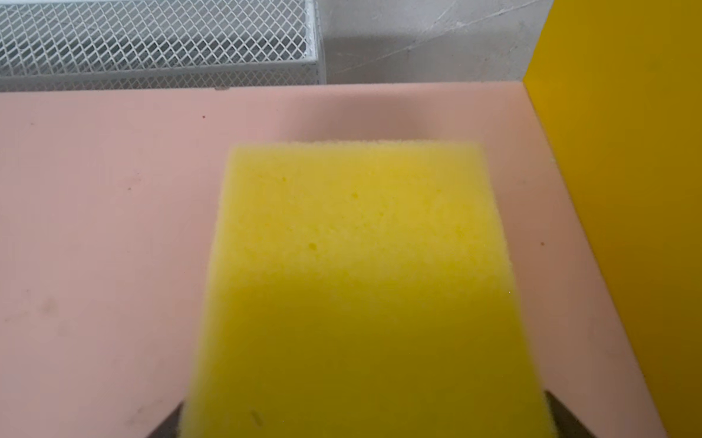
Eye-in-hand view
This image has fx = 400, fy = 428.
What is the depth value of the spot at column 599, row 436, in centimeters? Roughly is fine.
10 cm.
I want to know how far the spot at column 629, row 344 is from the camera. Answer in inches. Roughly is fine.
4 in.
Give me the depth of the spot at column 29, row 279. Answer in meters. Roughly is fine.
0.12 m.
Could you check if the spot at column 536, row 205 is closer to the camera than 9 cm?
No.
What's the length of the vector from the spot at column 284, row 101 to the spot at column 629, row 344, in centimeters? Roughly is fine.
14 cm.
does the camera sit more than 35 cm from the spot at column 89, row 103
No.
